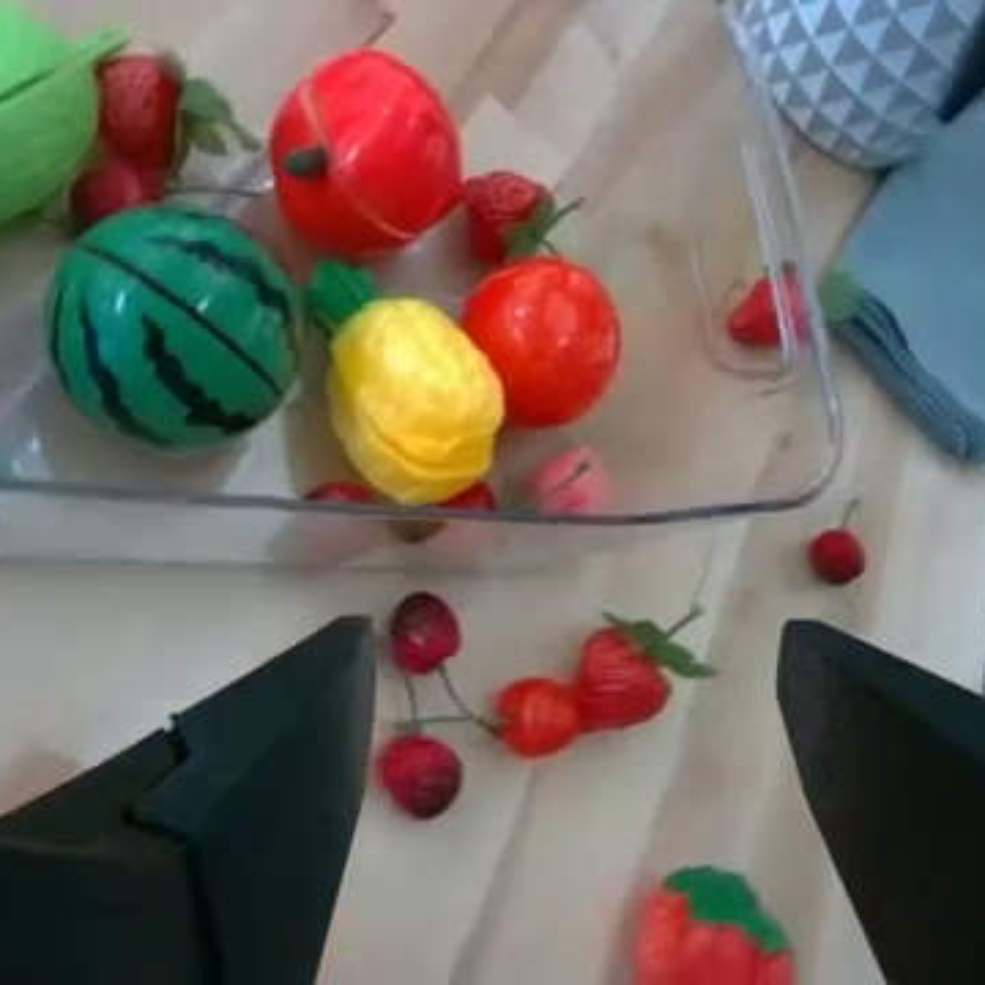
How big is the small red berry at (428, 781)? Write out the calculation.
True span ≈ 2.4 cm
Edges: (388, 741), (450, 803)
Span in the image = sqrt((450 - 388)^2 + (803 - 741)^2) = 88 px
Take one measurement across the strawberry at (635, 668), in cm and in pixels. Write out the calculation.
True span ≈ 3.8 cm
Edges: (576, 679), (695, 657)
Span in the image = sqrt((695 - 576)^2 + (679 - 657)^2) = 121 px
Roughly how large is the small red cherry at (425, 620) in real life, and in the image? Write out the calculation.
True span ≈ 2.3 cm
Edges: (425, 592), (425, 671)
Span in the image = 671 - 592 = 79 px
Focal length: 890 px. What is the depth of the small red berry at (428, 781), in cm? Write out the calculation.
Distance = focal length * true span / span in the image = 890 * 2.4 / 88 = 24.3 cm
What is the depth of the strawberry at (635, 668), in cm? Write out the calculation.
Distance = focal length * true span / span in the image = 890 * 3.8 / 121 = 28.0 cm
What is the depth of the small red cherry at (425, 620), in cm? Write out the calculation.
Distance = focal length * true span / span in the image = 890 * 2.3 / 79 = 25.9 cm
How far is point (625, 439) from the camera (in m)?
0.332
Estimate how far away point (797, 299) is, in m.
0.403
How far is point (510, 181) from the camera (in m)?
0.301
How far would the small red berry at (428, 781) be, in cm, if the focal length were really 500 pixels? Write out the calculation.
Distance = focal length * true span / span in the image = 500 * 2.4 / 88 = 13.6 cm
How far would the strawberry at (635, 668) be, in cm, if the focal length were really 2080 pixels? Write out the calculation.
Distance = focal length * true span / span in the image = 2080 * 3.8 / 121 = 65.3 cm
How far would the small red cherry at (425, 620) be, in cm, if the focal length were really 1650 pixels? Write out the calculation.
Distance = focal length * true span / span in the image = 1650 * 2.3 / 79 = 48.0 cm
